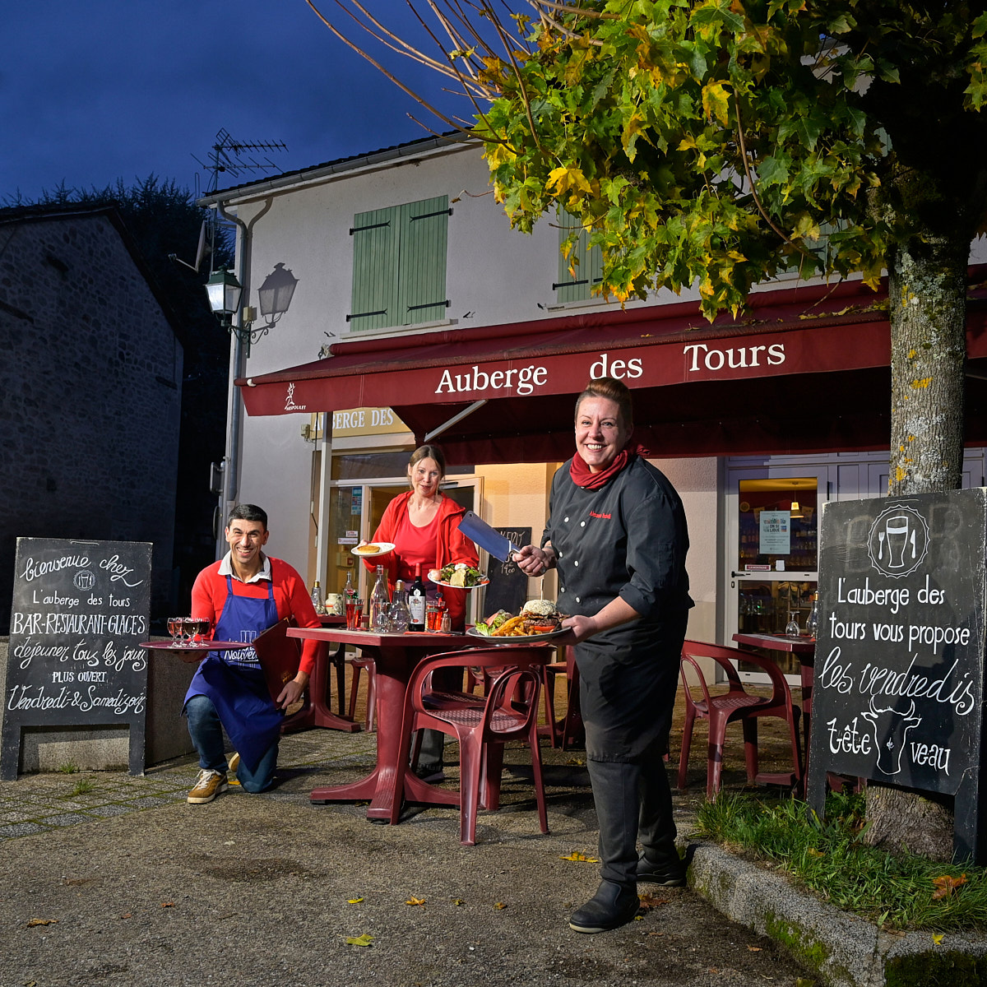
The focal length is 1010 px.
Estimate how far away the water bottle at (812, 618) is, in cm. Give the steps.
Edge pixels: (815, 591), (815, 638)
True size ≈ 29.0 cm
Apparent size = 638 − 591 = 47 px
Depth = focal length × true size ÷ apparent size = 1010 × 29.0 ÷ 47 = 623.2 cm
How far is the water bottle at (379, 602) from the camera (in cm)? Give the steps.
Edge pixels: (382, 564), (376, 632)
True size ≈ 34.5 cm
Apparent size = √((382 − 376)² + (632 − 564)²) = 68 px
Depth = focal length × true size ÷ apparent size = 1010 × 34.5 ÷ 68 = 512.4 cm
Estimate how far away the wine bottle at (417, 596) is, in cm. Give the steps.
Edge pixels: (417, 563), (417, 631)
True size ≈ 34.5 cm
Apparent size = 631 − 563 = 68 px
Depth = focal length × true size ÷ apparent size = 1010 × 34.5 ÷ 68 = 512.4 cm
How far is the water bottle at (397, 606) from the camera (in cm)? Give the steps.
Edge pixels: (400, 580), (399, 632)
True size ≈ 26.5 cm
Apparent size = √((400 − 399)² + (632 − 580)²) = 52 px
Depth = focal length × true size ÷ apparent size = 1010 × 26.5 ÷ 52 = 514.7 cm
